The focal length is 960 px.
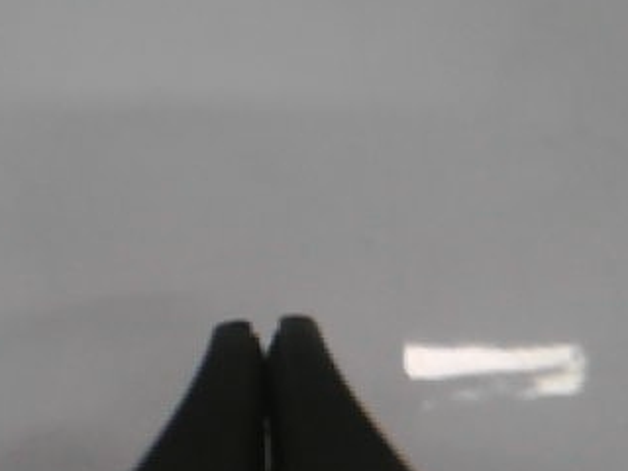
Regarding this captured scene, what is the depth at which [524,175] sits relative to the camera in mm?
156

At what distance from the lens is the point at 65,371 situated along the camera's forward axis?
158 mm

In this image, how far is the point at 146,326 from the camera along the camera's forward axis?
0.157 m

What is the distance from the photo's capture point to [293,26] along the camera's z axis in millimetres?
157

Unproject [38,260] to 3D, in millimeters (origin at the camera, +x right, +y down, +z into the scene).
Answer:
(-46, 4, 158)

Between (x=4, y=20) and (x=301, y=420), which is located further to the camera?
(x=4, y=20)

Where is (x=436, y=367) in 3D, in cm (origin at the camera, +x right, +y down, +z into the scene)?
(1.9, 2.1, 15.6)

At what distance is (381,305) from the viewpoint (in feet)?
0.513

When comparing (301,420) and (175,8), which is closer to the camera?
(301,420)

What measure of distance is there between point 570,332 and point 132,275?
7.0 centimetres

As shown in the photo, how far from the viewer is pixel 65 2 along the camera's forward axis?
6.25 inches

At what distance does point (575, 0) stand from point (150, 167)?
0.245ft

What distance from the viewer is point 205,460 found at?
84 mm

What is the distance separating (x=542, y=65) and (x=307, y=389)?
8.3 cm

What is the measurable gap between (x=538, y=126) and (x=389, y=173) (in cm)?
2.5

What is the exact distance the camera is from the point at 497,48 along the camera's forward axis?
0.513ft

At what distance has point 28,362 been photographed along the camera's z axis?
0.158m

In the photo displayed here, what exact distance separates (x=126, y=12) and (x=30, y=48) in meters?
0.017

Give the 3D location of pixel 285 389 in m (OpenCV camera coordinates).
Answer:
(-0.003, 0.015, 0.097)

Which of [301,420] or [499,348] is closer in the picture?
[301,420]

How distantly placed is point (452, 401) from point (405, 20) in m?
0.061
